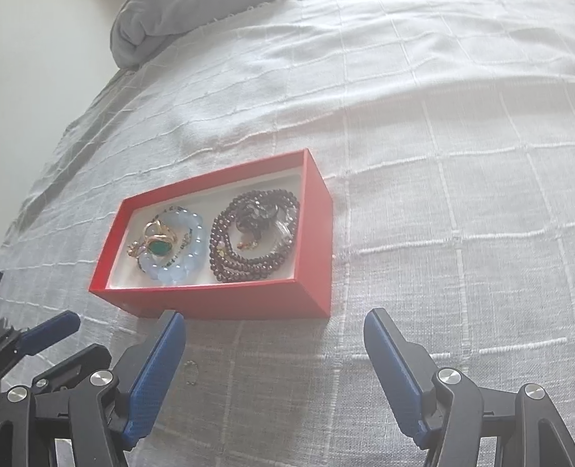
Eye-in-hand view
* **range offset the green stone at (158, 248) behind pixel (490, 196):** 0.040 metres
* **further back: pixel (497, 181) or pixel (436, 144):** Pixel (436, 144)
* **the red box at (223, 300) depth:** 0.181 metres
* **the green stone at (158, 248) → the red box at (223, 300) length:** 0.076 metres
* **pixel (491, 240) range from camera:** 0.168 metres
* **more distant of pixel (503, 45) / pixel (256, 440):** Pixel (503, 45)
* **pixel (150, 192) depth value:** 0.249 metres
